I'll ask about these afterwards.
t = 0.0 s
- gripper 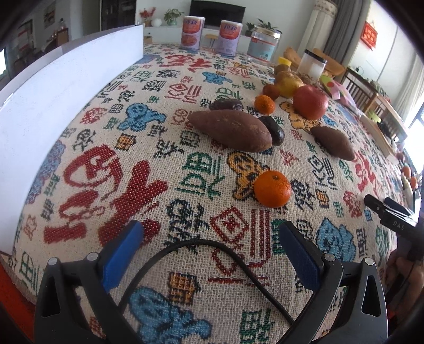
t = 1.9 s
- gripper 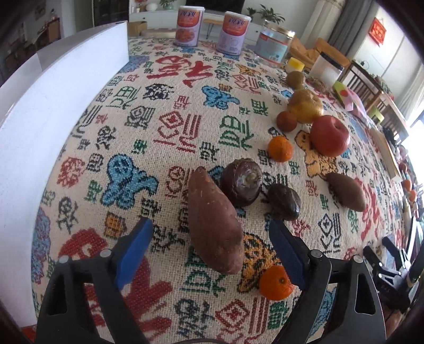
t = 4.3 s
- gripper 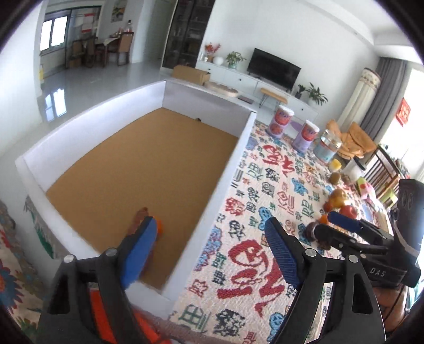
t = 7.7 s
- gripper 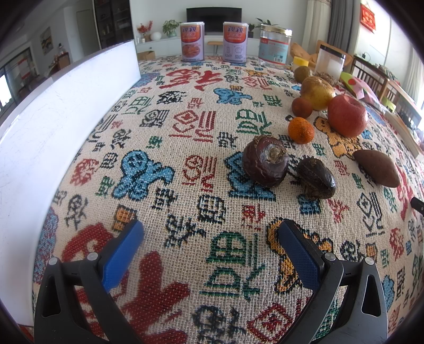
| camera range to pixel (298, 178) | 138 millimetres |
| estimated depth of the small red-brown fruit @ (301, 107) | 186 millimetres |
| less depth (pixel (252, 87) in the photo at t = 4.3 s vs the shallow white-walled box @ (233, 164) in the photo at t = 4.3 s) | The shallow white-walled box @ (233, 164) in the photo at t = 4.3 s |
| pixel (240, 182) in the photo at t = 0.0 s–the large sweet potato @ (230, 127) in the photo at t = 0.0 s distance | 53 millimetres |
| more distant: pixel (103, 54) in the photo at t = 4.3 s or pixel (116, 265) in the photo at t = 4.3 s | Pixel (103, 54) in the photo at t = 4.3 s |
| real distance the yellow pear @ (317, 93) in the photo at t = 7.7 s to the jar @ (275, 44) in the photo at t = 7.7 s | 238 millimetres |
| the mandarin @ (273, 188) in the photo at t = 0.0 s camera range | 126 millimetres |
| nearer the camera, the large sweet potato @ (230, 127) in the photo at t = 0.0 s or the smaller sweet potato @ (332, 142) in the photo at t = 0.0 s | The large sweet potato |
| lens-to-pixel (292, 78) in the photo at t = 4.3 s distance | 2203 millimetres |
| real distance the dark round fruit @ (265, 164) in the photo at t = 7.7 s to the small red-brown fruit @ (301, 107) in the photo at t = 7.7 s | 137 millimetres |
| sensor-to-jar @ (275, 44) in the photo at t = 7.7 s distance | 296 millimetres |
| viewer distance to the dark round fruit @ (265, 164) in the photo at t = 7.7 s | 120 millimetres |
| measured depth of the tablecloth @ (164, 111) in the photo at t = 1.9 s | 199 millimetres |
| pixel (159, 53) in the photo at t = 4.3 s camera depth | 3393 millimetres |
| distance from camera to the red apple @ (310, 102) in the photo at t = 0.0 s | 222 millimetres |
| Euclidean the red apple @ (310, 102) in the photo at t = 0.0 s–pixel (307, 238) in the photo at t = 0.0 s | 223 millimetres |
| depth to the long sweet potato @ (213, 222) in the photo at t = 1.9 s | 110 millimetres |
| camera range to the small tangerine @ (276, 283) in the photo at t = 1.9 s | 105 millimetres |
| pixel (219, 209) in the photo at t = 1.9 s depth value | 114 millimetres |
